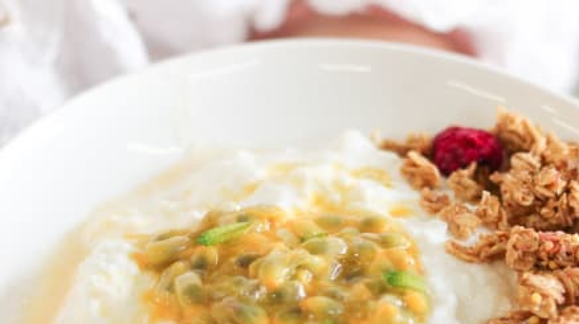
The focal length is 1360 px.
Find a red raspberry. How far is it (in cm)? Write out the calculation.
Location: (465, 150)
Opposite edges: (432, 148), (502, 150)
Span in pixels = √((502 − 432)² + (150 − 148)²) = 70 px
Real span ≈ 1.6 cm
Distance = focal length × real span ÷ span in pixels = 1360 × 1.6 ÷ 70 = 31.1 cm
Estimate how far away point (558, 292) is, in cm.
27.4
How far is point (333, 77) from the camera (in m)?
0.35
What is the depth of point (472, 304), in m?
0.28
